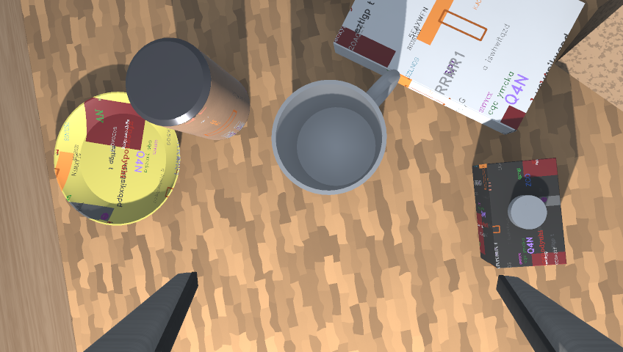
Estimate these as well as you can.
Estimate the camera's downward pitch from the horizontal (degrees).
83 degrees.
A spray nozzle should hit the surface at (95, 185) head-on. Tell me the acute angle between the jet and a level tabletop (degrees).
90 degrees.
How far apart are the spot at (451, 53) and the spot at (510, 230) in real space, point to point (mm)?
160 mm.
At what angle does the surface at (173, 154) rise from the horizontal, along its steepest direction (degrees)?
32 degrees.
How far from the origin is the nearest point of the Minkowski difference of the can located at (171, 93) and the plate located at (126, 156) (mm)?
13 mm.
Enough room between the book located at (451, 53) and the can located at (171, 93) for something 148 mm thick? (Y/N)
N.
